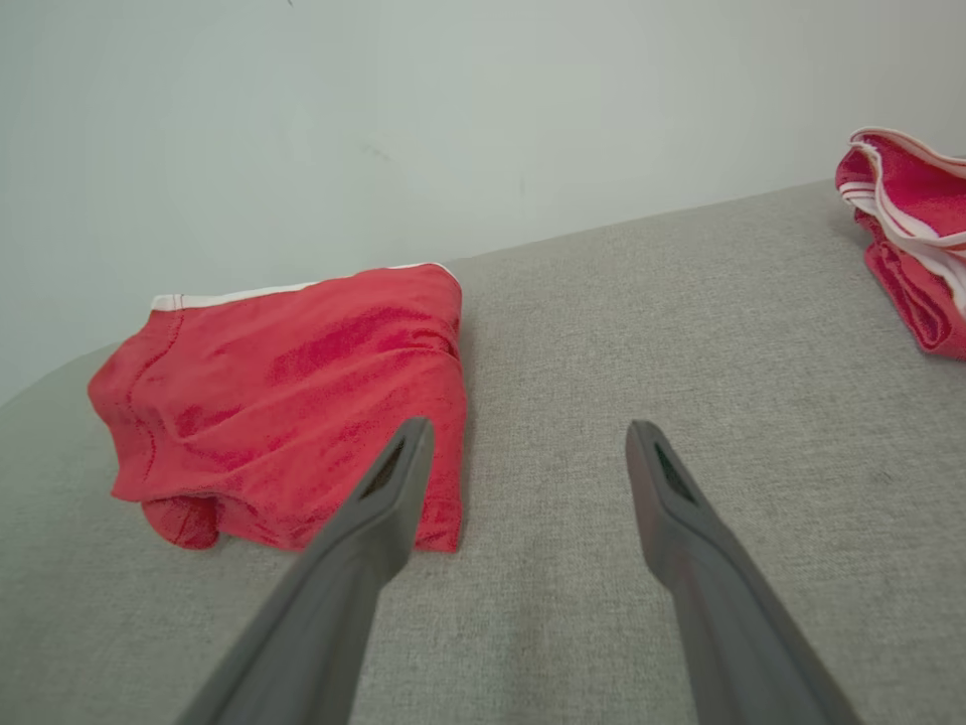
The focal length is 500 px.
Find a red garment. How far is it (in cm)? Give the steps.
Pixel: (257, 394)
Endpoints: (95, 407), (465, 407)
Size in the image = 465 − 95 = 370 px
Actual size ≈ 17.0 cm
Depth = focal length × actual size ÷ size in the image = 500 × 17.0 ÷ 370 = 23.0 cm
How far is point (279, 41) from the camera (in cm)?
50.3
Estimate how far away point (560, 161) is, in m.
0.545
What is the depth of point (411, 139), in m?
0.548
